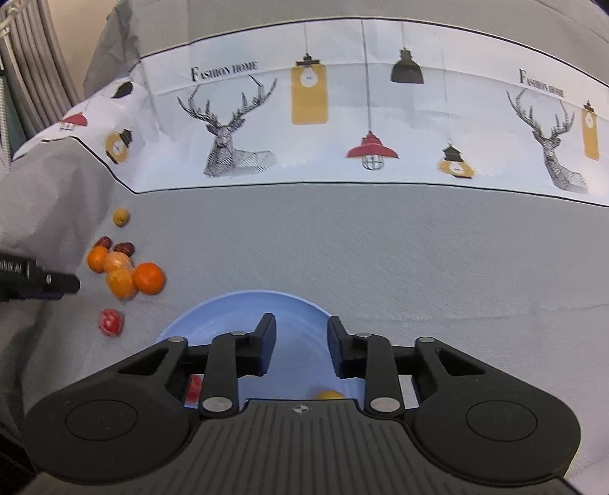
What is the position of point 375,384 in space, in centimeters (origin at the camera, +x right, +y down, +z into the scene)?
(1.9, 3.4, 6.6)

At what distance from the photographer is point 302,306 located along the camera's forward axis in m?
0.252

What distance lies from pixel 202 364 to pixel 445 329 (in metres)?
0.231

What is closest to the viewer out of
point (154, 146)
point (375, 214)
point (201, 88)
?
point (375, 214)

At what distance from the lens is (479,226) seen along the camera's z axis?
0.314m

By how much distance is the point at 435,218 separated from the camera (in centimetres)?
33.2

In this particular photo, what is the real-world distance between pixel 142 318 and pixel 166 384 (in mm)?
267

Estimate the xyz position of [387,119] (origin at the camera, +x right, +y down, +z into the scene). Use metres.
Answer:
(0.141, -0.221, 0.417)

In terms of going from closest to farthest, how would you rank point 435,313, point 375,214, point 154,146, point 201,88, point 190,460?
point 190,460
point 435,313
point 375,214
point 201,88
point 154,146

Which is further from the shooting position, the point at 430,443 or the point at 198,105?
the point at 198,105

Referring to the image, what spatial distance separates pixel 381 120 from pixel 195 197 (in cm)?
32.4

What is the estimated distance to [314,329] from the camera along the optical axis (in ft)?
0.807

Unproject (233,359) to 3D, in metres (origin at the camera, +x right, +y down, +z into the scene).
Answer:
(-0.020, 0.031, 0.080)

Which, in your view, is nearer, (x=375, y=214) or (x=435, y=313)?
(x=435, y=313)

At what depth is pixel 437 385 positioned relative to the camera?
61 mm

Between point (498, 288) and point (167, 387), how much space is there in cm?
31.5

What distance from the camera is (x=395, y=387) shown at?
6.4 cm

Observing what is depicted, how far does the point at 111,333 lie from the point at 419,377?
1.017 ft

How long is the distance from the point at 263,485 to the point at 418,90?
1.686 feet

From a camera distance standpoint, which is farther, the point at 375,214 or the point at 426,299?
the point at 375,214

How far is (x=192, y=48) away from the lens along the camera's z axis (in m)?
0.405

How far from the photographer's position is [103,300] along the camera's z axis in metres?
0.303

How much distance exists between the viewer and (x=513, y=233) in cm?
29.9
